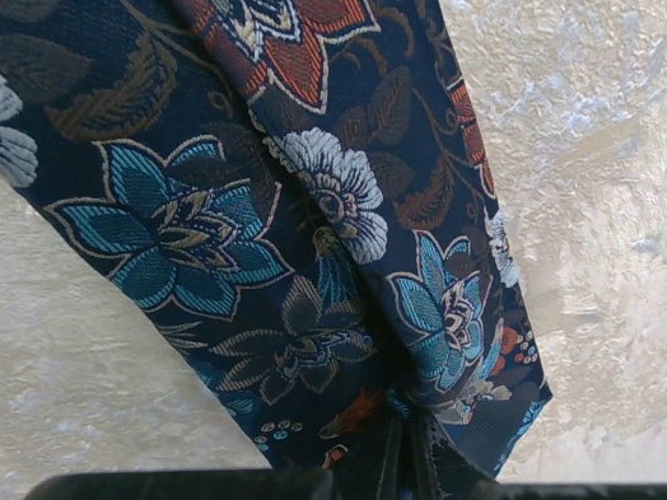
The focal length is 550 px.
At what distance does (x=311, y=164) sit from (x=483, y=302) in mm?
49

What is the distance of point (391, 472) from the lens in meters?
0.090

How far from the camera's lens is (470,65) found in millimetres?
103

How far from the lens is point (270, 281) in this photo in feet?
0.323

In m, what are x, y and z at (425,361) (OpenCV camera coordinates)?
(0.018, 0.022, 0.107)

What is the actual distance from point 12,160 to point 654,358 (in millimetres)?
196

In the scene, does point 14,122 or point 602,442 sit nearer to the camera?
point 14,122

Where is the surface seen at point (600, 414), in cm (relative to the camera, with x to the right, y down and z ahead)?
(9.9, 6.1, 19.1)

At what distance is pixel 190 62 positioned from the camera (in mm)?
81

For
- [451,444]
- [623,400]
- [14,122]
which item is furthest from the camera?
[623,400]

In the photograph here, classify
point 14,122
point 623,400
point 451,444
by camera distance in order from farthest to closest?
point 623,400
point 451,444
point 14,122

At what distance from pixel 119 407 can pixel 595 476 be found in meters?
0.196

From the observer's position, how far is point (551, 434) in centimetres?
18.8

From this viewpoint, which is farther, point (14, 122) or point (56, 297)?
point (56, 297)

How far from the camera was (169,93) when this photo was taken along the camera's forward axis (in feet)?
0.267

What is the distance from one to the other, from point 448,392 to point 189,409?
0.191 feet

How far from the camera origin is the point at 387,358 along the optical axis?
0.367 feet

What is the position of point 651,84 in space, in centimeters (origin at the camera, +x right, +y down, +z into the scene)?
(7.2, -3.8, 11.8)

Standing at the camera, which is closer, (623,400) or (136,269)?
(136,269)

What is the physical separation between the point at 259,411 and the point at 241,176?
49mm

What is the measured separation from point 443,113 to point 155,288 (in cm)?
5.7

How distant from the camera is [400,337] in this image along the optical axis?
0.103m

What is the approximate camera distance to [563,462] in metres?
0.203
